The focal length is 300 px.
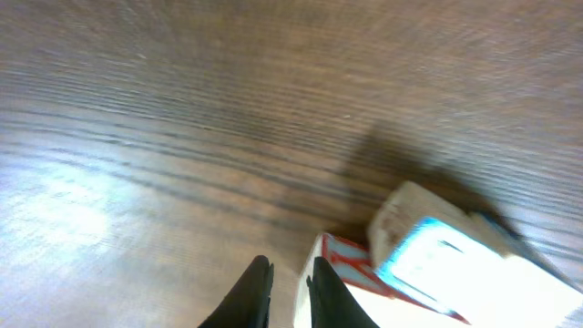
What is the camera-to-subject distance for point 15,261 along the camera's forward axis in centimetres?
16.5

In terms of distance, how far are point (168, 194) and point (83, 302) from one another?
0.10 m

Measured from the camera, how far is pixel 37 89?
0.13 m

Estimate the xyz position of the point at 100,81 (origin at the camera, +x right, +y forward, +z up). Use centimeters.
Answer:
(-8.0, 12.5, 3.5)

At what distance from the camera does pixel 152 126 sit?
0.422 feet

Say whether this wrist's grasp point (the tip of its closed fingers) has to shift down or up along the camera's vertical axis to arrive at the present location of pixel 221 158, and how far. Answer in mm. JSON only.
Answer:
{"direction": "up", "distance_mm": 37}

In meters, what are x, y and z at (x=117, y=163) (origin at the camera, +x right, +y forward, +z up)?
(-0.080, 0.137, 0.000)

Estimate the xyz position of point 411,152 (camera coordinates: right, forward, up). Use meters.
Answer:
(0.050, 0.120, 0.004)

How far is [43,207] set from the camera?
150 millimetres

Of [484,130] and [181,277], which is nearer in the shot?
[484,130]

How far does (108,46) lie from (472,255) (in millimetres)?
160

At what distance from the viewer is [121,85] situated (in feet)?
0.41

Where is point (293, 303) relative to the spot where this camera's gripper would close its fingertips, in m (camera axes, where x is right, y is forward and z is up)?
(0.003, 0.058, -0.038)

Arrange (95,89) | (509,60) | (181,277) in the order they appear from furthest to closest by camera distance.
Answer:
(181,277) → (95,89) → (509,60)

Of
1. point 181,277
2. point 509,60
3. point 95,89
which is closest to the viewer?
point 509,60

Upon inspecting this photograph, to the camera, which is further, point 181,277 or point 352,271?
point 181,277

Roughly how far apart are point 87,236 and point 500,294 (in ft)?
0.62

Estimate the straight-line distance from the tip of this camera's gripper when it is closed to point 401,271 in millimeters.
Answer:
43

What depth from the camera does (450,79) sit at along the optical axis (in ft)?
0.36

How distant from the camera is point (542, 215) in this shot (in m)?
0.12

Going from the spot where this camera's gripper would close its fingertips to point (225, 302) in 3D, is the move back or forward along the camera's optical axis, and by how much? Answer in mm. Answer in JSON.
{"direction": "back", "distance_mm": 30}

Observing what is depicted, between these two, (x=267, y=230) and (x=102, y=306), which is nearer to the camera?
(x=267, y=230)

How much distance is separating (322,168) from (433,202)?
0.05 m

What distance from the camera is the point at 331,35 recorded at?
0.11m

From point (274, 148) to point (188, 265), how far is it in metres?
0.08

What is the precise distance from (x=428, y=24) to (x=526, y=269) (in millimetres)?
93

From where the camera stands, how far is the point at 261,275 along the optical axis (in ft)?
0.26
